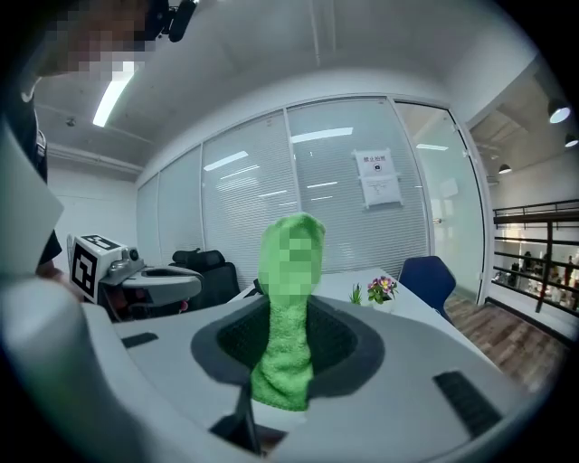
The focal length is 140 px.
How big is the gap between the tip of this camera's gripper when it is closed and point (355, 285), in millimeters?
805

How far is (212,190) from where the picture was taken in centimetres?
134.5

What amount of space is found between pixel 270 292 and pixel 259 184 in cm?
122.3

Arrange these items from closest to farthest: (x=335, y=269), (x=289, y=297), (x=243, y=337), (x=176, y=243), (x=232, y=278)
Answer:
(x=243, y=337)
(x=289, y=297)
(x=335, y=269)
(x=232, y=278)
(x=176, y=243)

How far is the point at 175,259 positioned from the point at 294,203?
1347 millimetres

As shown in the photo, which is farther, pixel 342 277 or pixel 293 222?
pixel 342 277

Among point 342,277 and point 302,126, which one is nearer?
point 342,277

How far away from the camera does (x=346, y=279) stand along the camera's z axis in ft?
2.790

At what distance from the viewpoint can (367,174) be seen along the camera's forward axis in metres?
0.969

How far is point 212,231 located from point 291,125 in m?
1.344

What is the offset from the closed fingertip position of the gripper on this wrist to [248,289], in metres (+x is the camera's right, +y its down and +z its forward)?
(-0.275, 0.379, 0.795)

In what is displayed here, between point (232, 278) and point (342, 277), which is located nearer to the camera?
point (342, 277)

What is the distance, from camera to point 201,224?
1377 millimetres

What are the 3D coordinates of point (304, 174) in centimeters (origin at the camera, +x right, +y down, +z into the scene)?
(13.9, -46.9, 110.6)

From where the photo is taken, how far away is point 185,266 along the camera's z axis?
96.0 centimetres

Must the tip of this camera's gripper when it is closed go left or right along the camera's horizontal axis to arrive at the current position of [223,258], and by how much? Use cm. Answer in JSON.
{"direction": "left", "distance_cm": 60.1}

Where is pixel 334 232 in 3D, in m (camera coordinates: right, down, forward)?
(0.369, 0.030, 1.055)

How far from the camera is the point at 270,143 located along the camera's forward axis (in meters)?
1.171

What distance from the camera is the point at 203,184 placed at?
4.524 feet

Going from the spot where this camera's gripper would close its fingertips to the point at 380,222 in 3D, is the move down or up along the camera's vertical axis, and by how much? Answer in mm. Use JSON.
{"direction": "up", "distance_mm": 103}

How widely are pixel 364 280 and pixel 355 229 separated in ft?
1.343

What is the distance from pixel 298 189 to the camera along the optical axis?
1108mm

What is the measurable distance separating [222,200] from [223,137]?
76.1cm

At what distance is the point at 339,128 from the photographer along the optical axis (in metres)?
1.015

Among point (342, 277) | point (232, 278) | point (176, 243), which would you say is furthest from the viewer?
point (176, 243)

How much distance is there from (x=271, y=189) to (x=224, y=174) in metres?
0.578

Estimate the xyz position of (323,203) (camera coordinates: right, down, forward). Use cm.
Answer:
(28.6, -20.5, 107.3)
